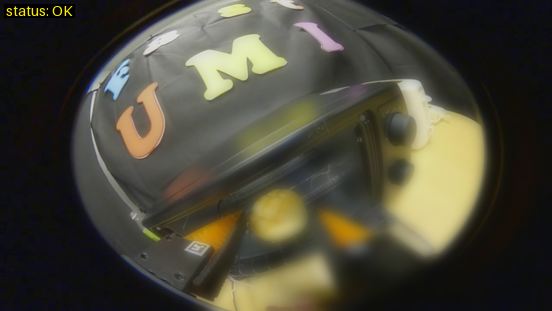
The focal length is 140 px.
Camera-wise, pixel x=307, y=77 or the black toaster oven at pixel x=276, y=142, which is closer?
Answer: The black toaster oven at pixel x=276, y=142
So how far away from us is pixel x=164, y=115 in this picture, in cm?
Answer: Around 37.6 cm
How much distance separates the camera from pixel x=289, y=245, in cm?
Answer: Around 16.4 cm
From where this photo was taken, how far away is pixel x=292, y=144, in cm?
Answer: Around 8.8 cm
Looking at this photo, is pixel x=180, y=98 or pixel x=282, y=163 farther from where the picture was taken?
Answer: Pixel x=180, y=98
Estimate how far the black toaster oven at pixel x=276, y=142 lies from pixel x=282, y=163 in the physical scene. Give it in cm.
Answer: Around 1.7 cm
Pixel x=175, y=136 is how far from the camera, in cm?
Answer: Around 40.6 cm
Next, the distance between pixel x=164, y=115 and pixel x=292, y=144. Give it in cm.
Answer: Around 56.6 cm
